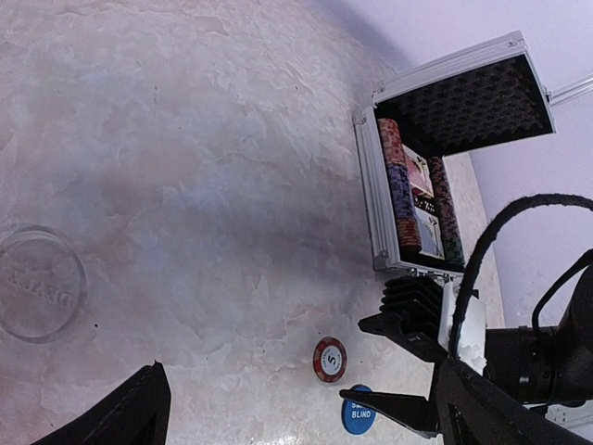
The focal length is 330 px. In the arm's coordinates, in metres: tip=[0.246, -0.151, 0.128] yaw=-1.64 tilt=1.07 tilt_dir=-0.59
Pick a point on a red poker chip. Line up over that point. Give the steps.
Red poker chip: at (330, 359)
Spot straight below the gripper: (167, 366)
Error right in the picture ≈ 0.144 m
Error up in the picture ≈ 0.006 m
Picture right, in the arm's axes = (cos(yaw), sin(yaw)) = (cos(-1.64), sin(-1.64)) = (-0.069, -0.998)
Picture up, in the arm's axes = (-sin(yaw), cos(yaw)) = (0.998, -0.069)
Move = error right · picture right + error up · picture up = 0.144 · (-0.069, -0.998) + 0.006 · (0.998, -0.069) = (-0.004, -0.144) m
Target = tip + move = (0.246, -0.151) + (-0.004, -0.144) = (0.242, -0.295) m
Distance to move = √((-0.004)² + (-0.144)²) = 0.144 m
Lined up already (within 0.02 m)? 0.144 ≥ 0.02, so no
